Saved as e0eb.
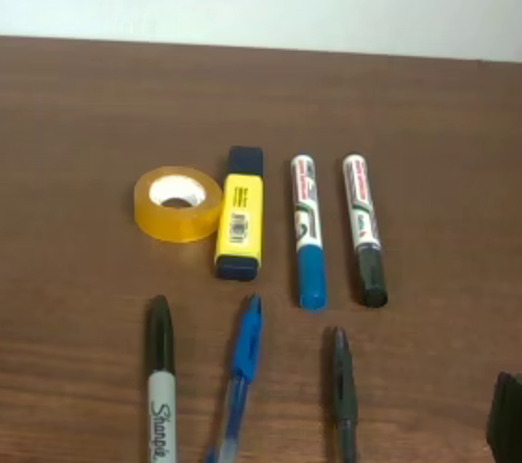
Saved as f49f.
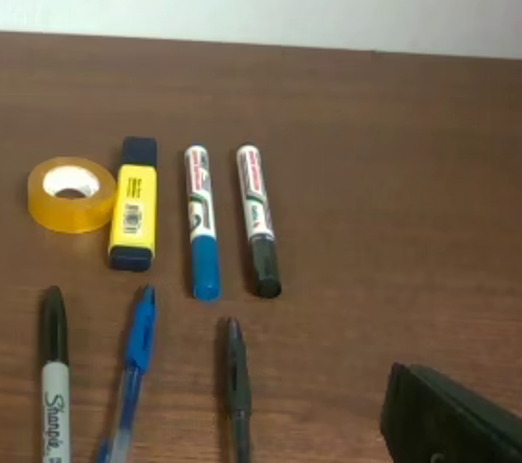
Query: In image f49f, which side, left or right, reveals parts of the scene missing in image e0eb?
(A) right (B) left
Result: (A) right
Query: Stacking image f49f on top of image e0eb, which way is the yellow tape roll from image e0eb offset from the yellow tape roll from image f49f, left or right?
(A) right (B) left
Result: (A) right
